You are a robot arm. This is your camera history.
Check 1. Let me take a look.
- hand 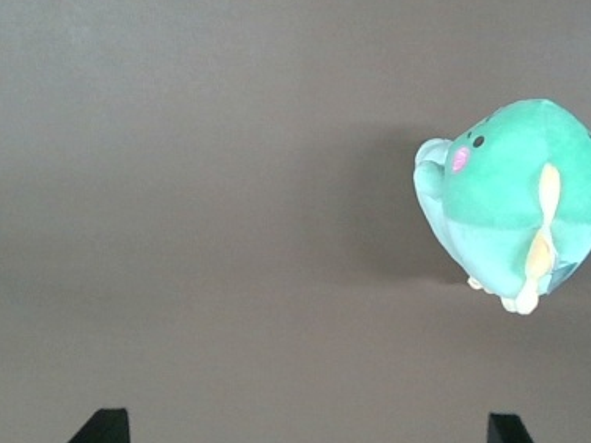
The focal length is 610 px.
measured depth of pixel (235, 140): 535 mm.
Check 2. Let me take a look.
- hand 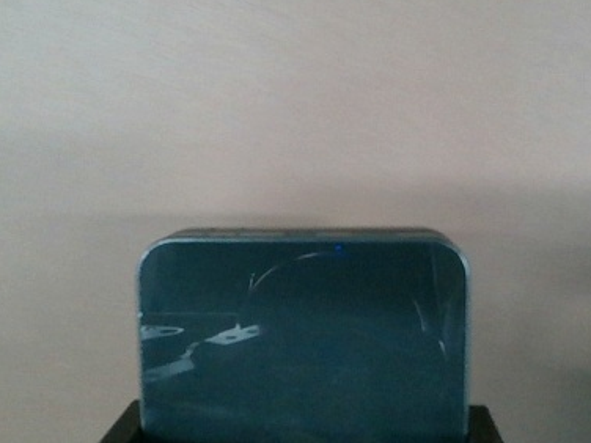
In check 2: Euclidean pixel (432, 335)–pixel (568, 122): 93 mm.
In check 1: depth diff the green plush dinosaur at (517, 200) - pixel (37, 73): -206 mm.
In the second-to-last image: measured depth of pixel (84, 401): 602 mm.
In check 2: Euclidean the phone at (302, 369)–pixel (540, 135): 107 mm.
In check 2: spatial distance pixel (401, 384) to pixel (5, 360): 144 mm.
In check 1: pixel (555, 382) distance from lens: 539 mm.
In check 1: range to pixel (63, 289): 582 mm.
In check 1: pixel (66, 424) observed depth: 609 mm.
